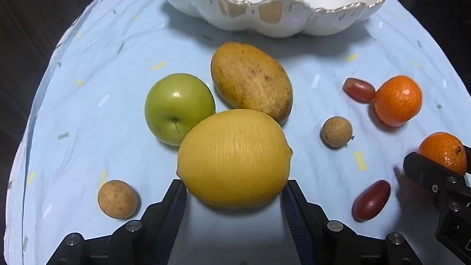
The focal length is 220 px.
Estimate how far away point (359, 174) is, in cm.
13.5
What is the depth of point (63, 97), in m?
0.18
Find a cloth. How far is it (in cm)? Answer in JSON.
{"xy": [86, 134], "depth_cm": 15.8}
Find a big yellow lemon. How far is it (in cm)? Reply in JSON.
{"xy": [233, 160], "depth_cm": 9.7}
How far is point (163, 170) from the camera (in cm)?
14.3
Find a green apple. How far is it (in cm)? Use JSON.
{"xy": [179, 100], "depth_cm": 12.4}
